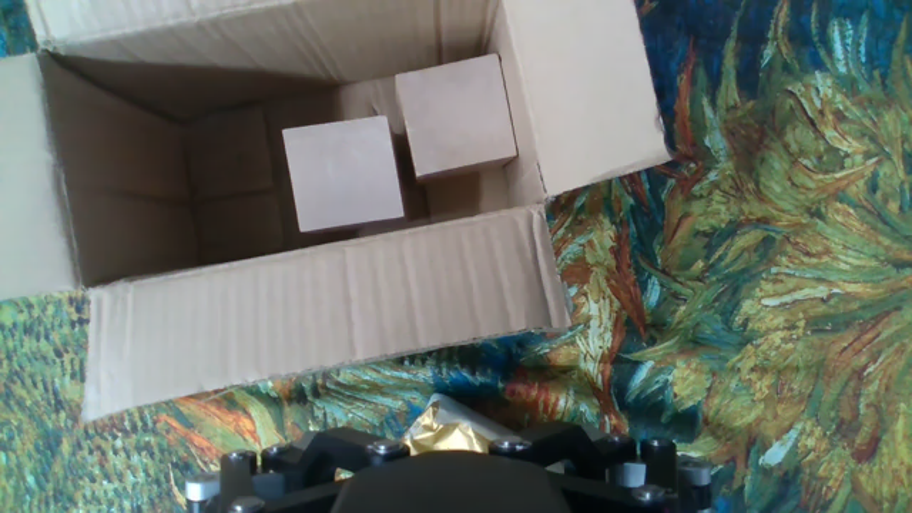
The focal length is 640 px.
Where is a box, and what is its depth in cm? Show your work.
Pixel: (451, 94)
Endpoints: (445, 64), (468, 170)
Apparent size = sqrt((468 - 445)**2 + (170 - 64)**2) = 108 px
Actual size ~ 6.0 cm
Distance from the camera = focal length * actual size / apparent size = 640 * 6.0 / 108 = 35.6 cm
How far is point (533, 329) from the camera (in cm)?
26.1
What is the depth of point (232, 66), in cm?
34.7
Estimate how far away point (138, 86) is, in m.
0.34
